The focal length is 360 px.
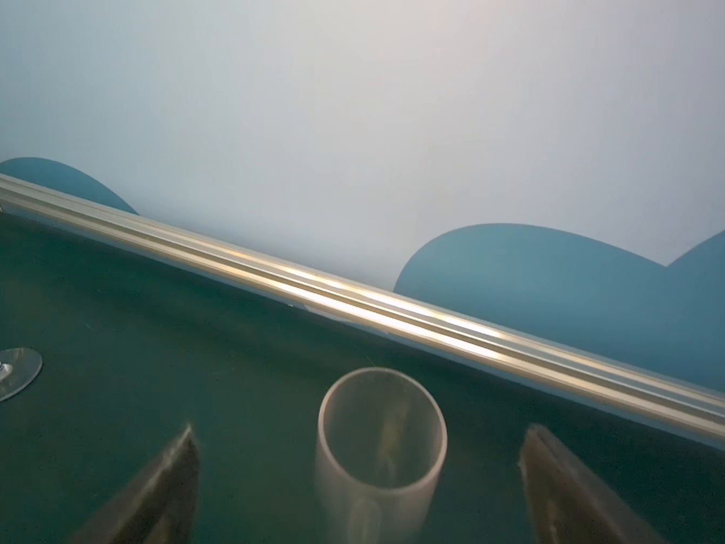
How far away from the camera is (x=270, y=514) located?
320mm

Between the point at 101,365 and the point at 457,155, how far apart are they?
44.4 centimetres

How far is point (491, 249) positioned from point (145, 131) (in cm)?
45.6

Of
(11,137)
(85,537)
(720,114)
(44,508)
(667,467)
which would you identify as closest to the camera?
(85,537)

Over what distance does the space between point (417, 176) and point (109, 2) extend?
397 mm

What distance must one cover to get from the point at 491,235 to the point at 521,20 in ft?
0.602

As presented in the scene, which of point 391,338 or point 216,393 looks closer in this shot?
point 216,393

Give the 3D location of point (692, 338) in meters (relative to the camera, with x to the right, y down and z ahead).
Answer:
(0.321, 0.059, 0.369)

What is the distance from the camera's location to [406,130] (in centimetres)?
35.2

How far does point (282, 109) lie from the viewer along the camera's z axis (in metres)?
0.383

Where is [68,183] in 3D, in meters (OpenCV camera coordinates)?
(-0.478, -0.135, 0.564)

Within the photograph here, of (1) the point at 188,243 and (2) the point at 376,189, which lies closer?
(2) the point at 376,189

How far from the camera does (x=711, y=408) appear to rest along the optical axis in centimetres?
36.0

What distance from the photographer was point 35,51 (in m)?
0.452

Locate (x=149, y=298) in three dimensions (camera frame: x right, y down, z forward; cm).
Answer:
(-29.8, 3.3, 50.1)

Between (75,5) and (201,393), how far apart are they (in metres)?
0.451

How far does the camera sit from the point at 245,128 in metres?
0.409

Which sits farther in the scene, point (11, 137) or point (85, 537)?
point (11, 137)

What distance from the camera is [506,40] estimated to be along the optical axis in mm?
289

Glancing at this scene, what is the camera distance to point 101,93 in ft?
1.478

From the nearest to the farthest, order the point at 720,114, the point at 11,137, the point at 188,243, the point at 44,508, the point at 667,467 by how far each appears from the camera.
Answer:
the point at 720,114
the point at 44,508
the point at 667,467
the point at 188,243
the point at 11,137

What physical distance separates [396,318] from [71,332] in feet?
1.307

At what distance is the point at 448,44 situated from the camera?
303 mm
